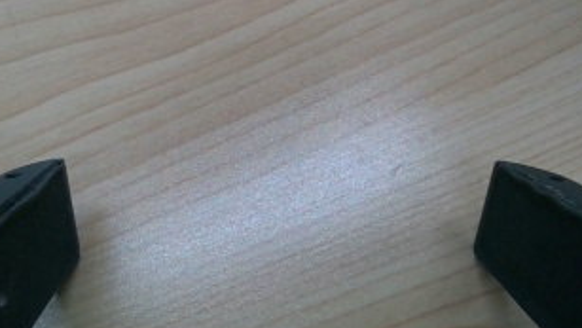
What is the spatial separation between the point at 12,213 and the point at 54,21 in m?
0.079

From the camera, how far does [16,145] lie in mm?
101

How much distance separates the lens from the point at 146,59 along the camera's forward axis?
0.382 feet

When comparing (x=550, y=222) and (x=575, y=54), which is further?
(x=575, y=54)

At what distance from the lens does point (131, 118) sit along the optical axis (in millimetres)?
108

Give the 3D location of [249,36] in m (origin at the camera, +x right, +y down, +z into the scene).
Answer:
(-0.013, -0.038, 0.124)

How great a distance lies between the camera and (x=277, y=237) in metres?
0.100

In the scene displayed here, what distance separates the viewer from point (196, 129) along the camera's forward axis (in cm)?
10.9

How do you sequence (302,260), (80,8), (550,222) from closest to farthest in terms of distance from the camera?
(550,222) → (302,260) → (80,8)

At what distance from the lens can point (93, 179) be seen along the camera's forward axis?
100 mm

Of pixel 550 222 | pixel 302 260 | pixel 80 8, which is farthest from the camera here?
pixel 80 8

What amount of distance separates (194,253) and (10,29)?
0.088m

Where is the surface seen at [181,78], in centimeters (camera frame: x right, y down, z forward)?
(-3.1, -2.4, 11.5)

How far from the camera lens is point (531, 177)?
82 millimetres

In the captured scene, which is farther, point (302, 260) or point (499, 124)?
point (499, 124)

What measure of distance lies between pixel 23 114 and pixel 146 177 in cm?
3.9

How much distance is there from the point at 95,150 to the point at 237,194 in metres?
0.039

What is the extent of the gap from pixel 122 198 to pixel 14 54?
0.186 feet

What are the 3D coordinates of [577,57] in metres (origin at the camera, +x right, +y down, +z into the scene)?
(0.086, -0.032, 0.134)

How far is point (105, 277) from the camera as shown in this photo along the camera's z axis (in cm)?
9.1

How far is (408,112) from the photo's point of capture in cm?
11.9

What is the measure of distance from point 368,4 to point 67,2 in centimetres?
9.4

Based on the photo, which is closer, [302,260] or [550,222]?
[550,222]
